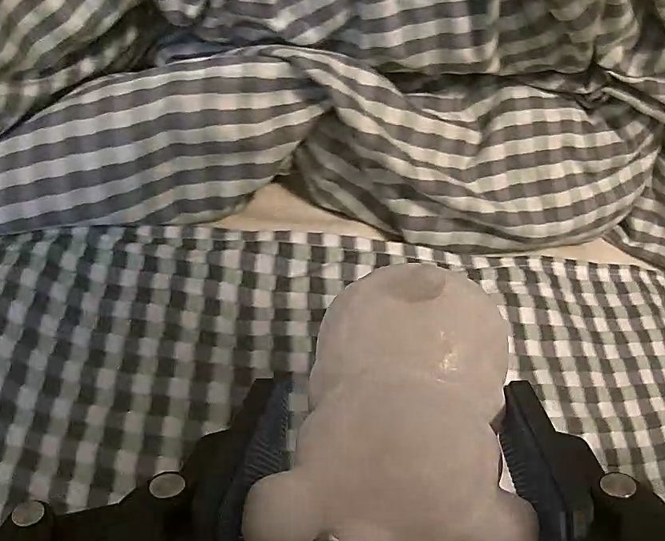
Q: closest to cam between pixel (x=623, y=2) and pixel (x=471, y=320)?
A: Pixel (x=471, y=320)
Q: Which one's nearer, pixel (x=465, y=415) or pixel (x=306, y=318)?
A: Pixel (x=465, y=415)
Q: Find the depth of pixel (x=227, y=536). [inches] No need to be exact. Spell it out.
A: Three inches
